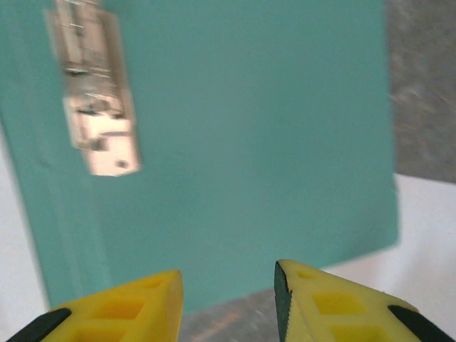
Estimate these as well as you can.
Compared with the fingertips, the clip sits off to the side by 3.2 inches left.
Aiming the tool tip at the green folder without moving forward requires 0.6 inches right and 0.5 inches up.
Along where the gripper points, the separation between its tips and the green folder is 4.8 inches.
